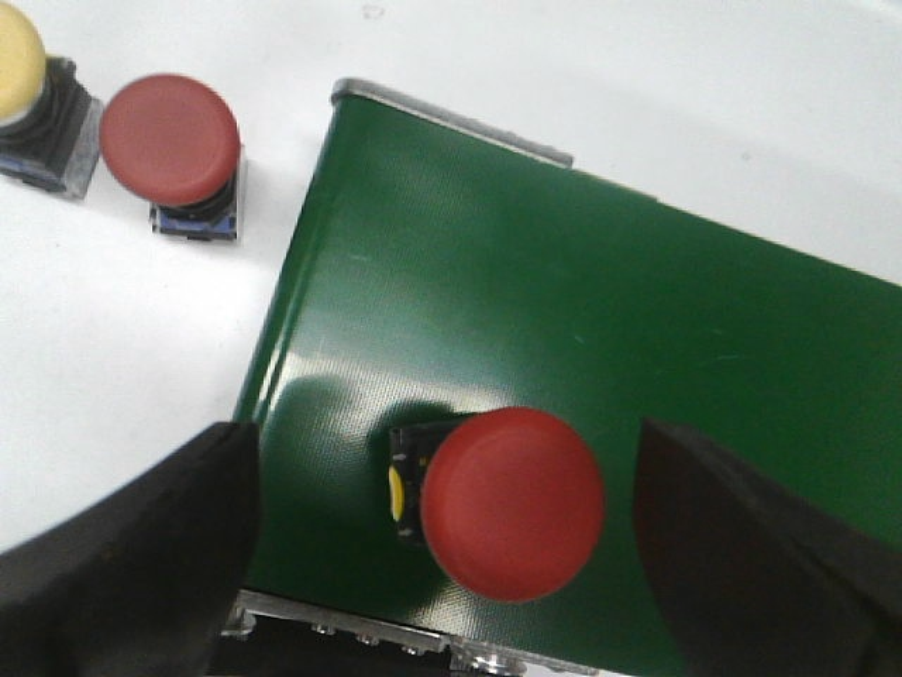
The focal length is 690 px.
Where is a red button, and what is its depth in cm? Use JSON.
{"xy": [512, 501], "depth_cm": 13.8}
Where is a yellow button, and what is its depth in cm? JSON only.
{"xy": [23, 59], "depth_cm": 19.7}
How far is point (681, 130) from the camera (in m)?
0.32
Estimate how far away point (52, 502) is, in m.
0.25
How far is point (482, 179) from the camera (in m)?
0.22
